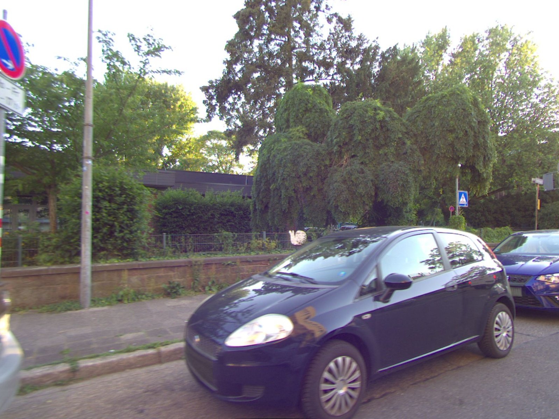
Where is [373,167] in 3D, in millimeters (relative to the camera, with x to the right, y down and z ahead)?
(2910, -1260, 10703)

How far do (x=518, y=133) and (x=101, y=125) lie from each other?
31717mm

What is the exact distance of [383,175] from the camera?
10.3 metres

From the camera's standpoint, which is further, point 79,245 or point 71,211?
point 71,211

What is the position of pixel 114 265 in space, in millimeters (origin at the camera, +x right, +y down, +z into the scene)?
(-3029, 981, 6283)

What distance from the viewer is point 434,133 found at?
10561 millimetres

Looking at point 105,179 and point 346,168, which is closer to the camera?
point 105,179

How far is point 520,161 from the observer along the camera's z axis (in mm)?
28958

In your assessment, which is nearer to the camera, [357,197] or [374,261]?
[374,261]

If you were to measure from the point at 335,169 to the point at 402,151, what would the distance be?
208 centimetres

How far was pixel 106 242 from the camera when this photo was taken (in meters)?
6.77

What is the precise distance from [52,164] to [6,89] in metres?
6.26

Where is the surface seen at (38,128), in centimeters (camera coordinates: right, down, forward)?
(-566, -182, 803)

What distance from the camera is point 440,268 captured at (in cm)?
357

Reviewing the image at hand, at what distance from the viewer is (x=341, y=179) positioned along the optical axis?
10.5 meters

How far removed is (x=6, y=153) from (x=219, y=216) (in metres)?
8.30

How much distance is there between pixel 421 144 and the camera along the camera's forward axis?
10.8 meters

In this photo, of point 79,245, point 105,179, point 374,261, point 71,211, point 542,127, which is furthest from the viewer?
point 542,127

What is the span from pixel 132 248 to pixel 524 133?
1401 inches

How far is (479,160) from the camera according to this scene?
10606 mm

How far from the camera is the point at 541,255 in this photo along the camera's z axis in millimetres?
5894

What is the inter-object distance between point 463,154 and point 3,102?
35.4ft

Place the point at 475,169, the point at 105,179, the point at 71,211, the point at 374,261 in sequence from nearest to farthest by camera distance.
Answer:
the point at 374,261, the point at 71,211, the point at 105,179, the point at 475,169
